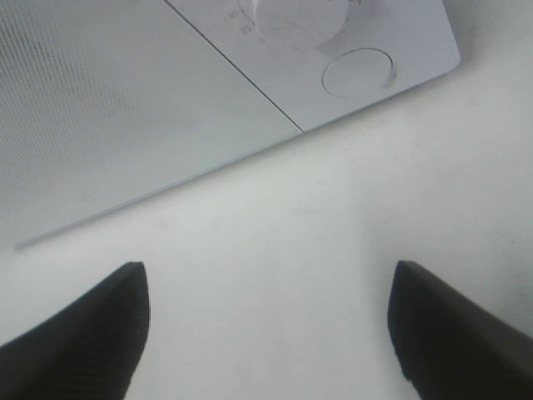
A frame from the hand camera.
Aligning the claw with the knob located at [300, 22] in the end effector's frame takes 0.01 metres to the right and 0.07 metres up.
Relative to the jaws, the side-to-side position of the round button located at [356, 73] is 0.05 metres to the right.
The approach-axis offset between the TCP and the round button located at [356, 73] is 0.11 metres.
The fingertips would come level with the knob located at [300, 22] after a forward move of 0.07 metres.
